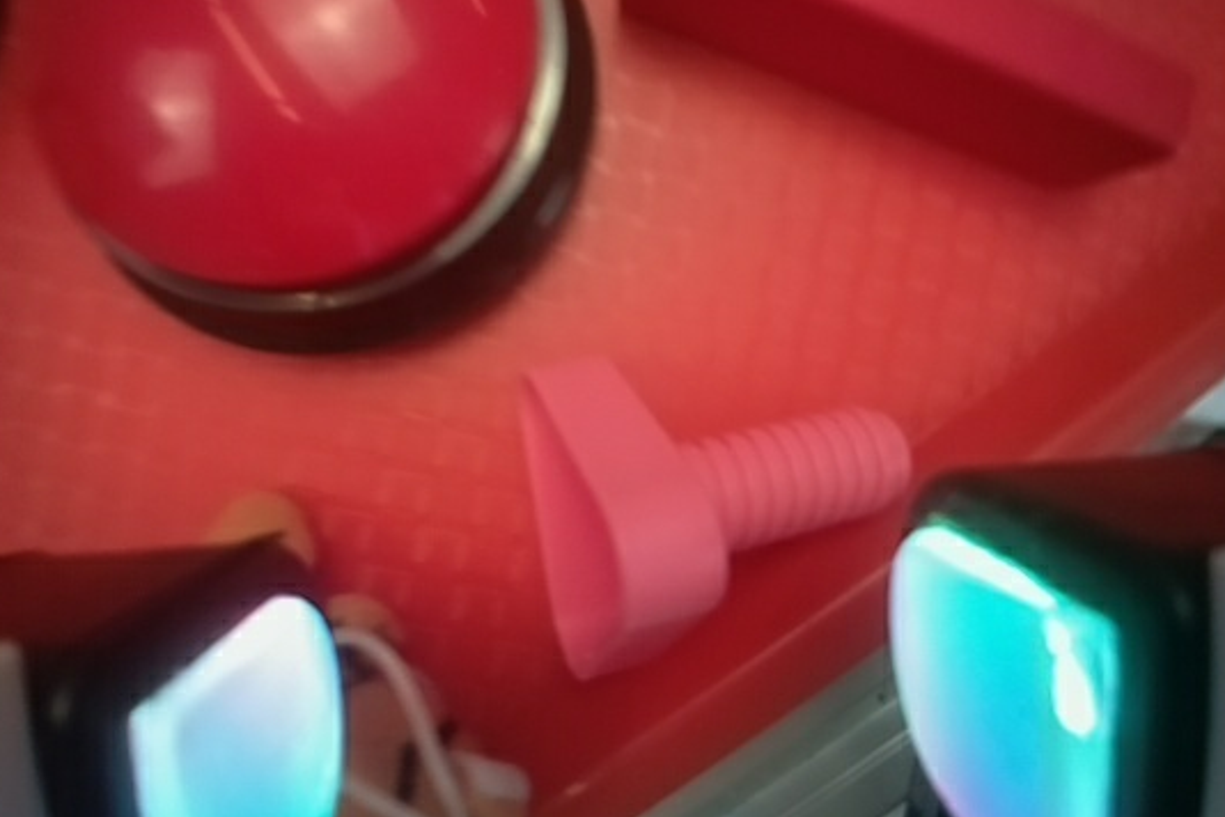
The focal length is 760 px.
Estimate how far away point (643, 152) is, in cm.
13.2
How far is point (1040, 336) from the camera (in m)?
0.137
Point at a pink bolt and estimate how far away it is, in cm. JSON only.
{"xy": [641, 512], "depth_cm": 8.5}
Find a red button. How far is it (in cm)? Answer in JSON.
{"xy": [292, 26], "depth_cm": 9.1}
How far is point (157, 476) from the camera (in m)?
0.120
